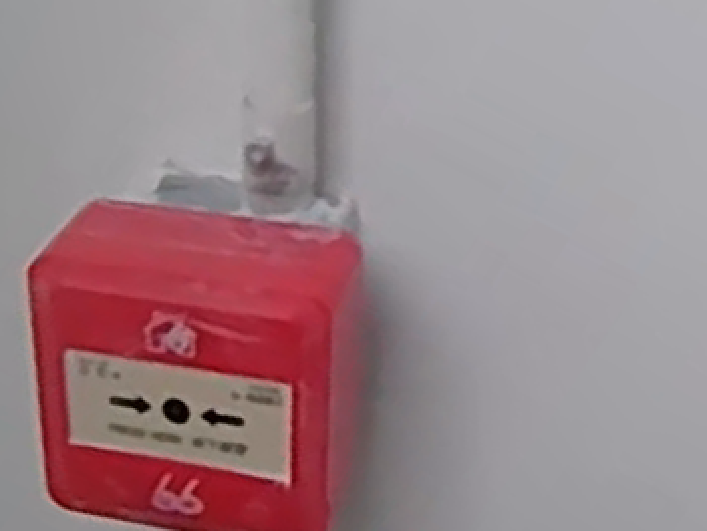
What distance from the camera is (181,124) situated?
518 mm

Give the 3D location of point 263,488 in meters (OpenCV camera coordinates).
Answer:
(-0.026, 0.064, 0.430)

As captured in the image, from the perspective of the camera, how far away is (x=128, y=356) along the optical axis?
420 mm

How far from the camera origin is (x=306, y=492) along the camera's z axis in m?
0.428

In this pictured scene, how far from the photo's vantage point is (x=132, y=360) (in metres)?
0.422

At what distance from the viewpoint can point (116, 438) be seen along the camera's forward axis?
43.7 cm

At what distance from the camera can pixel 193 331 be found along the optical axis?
41.1 centimetres

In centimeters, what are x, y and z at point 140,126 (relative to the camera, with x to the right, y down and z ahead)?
(-7.3, -4.7, 50.9)

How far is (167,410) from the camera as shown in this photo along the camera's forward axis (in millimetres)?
427

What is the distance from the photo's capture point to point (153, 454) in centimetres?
43.6

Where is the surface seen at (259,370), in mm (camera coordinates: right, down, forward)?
(-26, 29, 409)

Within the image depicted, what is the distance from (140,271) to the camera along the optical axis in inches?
16.31
